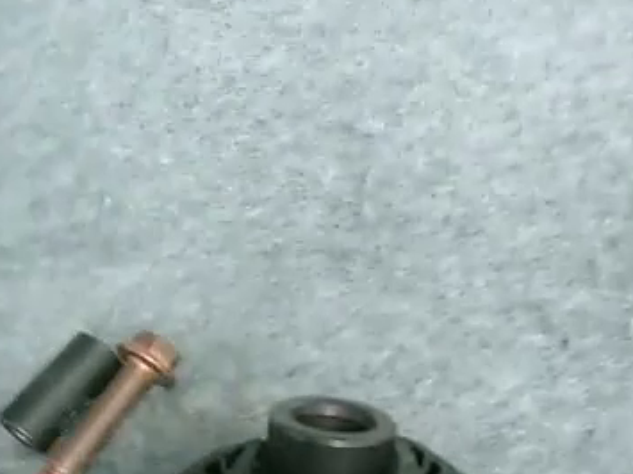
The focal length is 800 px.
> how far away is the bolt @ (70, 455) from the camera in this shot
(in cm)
About 21.6 centimeters from the camera.
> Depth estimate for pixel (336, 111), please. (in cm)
About 31.4 centimeters from the camera.
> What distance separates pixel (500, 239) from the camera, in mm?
About 249 millimeters.
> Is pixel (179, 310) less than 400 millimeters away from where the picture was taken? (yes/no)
Yes
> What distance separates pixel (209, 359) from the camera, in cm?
Approximately 23.9 centimeters.
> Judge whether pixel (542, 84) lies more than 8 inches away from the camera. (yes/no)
Yes
